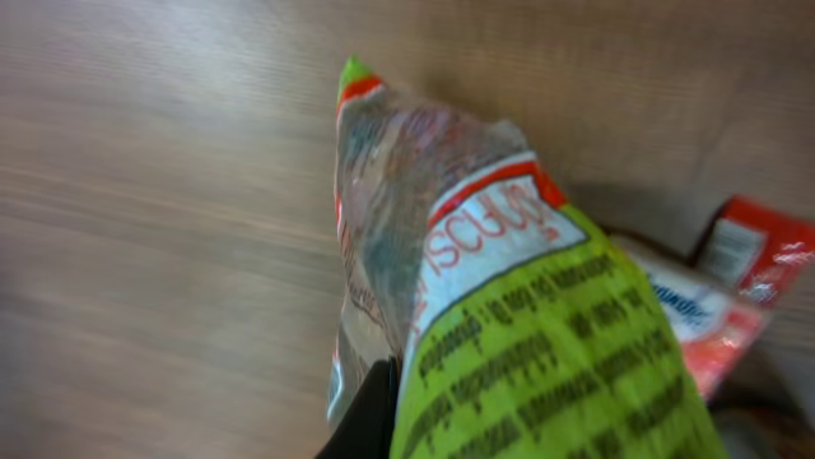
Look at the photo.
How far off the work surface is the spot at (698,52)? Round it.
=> Around 0 inches.
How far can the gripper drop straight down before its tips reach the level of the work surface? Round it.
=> Around 4 inches.
